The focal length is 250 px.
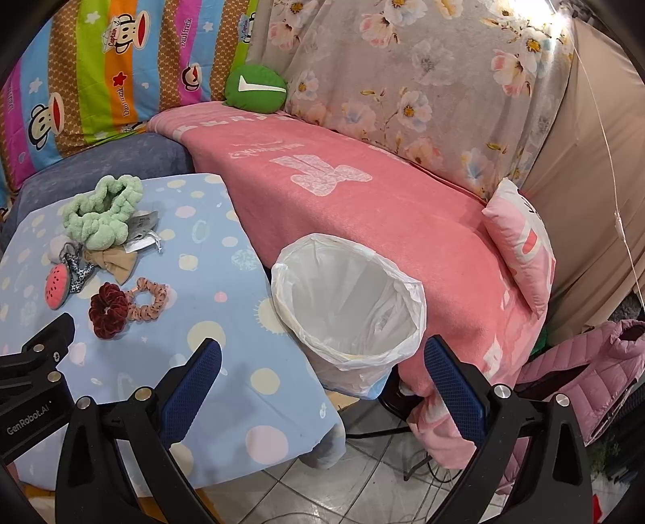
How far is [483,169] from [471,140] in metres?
0.130

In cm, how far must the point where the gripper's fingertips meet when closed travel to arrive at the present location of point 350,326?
44.4

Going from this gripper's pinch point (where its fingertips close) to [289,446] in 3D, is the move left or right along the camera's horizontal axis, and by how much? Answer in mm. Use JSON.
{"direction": "left", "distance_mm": 39}

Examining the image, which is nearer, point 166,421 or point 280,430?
point 166,421

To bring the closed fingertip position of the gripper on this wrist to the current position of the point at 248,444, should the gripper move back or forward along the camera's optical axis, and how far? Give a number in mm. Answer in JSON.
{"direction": "forward", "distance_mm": 85}

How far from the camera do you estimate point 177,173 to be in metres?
0.773

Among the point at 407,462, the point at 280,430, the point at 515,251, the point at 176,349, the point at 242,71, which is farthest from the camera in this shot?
the point at 242,71

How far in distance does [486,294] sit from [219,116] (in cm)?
119.2

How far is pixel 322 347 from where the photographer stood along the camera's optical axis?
1.002ft

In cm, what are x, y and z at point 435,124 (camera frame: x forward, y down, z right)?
(81.2, -59.1, 44.8)

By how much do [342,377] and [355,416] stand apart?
29.07 inches

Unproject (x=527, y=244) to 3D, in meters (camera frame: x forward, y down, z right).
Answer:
(0.533, -0.077, 0.575)

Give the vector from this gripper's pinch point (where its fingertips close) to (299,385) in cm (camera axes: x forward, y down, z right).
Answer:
(15.3, 10.4, -3.1)

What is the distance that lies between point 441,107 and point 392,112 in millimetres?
219

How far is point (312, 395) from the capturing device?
0.910 ft

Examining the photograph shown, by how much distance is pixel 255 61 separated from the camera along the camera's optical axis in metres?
1.012

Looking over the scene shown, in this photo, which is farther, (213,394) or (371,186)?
(371,186)

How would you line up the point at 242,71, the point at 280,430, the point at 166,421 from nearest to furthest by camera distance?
the point at 166,421, the point at 280,430, the point at 242,71

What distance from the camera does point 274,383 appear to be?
275 mm

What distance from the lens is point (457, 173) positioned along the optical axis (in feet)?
2.851

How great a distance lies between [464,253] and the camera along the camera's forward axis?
538 mm

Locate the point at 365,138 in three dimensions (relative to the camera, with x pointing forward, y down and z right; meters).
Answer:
(1.050, -0.624, 0.194)

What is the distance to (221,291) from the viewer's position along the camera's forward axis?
0.349m

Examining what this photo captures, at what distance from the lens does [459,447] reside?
17.95 inches

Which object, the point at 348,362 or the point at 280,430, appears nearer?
the point at 280,430

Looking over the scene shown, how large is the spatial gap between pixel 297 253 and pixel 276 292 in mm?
103

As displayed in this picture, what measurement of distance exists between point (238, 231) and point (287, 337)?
0.786 ft
